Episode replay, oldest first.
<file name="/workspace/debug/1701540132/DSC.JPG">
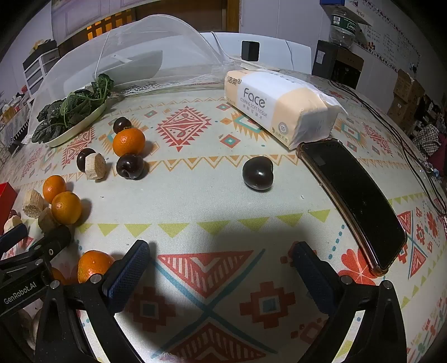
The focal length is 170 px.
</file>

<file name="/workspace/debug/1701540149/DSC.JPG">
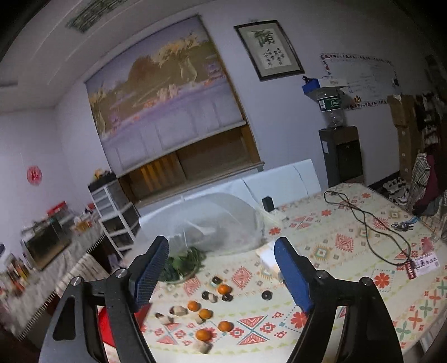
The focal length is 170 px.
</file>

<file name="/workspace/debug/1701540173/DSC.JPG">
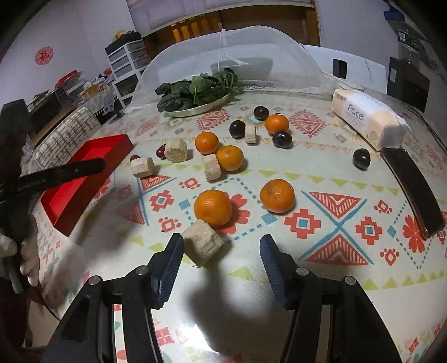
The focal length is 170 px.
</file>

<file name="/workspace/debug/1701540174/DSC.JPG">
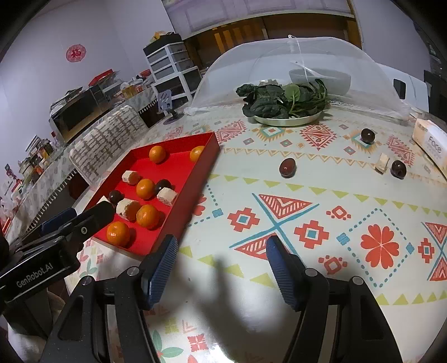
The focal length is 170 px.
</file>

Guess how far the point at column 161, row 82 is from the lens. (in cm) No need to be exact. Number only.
130

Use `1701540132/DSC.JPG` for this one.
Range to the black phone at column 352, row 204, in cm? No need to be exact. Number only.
12

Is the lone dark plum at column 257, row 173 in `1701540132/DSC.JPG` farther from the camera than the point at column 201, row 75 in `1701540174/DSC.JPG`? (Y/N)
N

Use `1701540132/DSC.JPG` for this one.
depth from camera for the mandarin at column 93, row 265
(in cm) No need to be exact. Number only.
8

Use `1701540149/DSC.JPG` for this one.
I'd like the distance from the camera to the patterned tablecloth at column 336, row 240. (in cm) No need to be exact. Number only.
49

